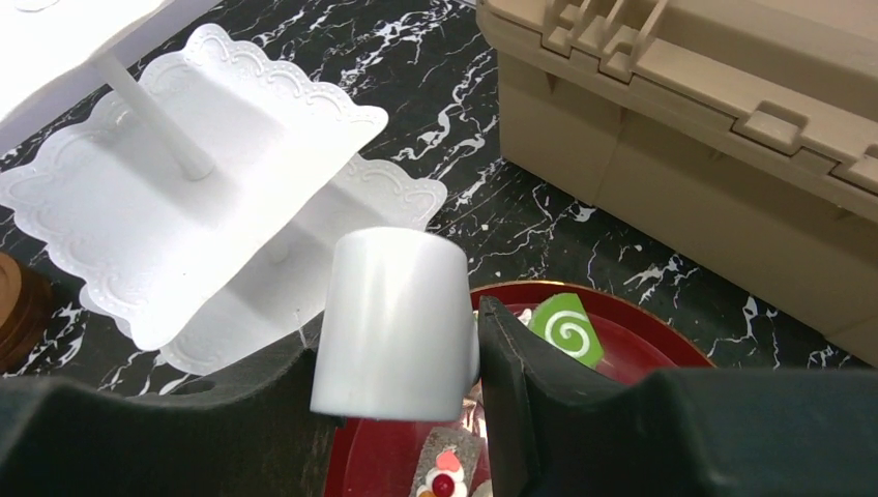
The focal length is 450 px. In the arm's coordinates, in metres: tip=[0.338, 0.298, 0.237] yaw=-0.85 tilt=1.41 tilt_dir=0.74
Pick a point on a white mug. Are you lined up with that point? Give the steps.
White mug: at (398, 352)
Where the gripper would land if lowered vertically: (416, 306)
Gap right in the image ~ 0.002 m
Gap up in the image ~ -0.030 m
Image right, in the arm's axes = (cos(yaw), sin(yaw)) = (cos(-0.85), sin(-0.85)) = (0.660, -0.751)
Image up, in the arm's axes = (-sin(yaw), cos(yaw)) = (0.751, 0.660)
Move = gap right * image right + gap up * image up = 0.002 * (0.660, -0.751) + (-0.030) * (0.751, 0.660) = (-0.021, -0.021) m
Target = tip + move = (0.338, 0.298) + (-0.021, -0.021) = (0.317, 0.277) m
Length of the move = sqrt((-0.021)**2 + (-0.021)**2) = 0.030 m
Lined up (within 0.02 m)? 0.030 >= 0.02, so no
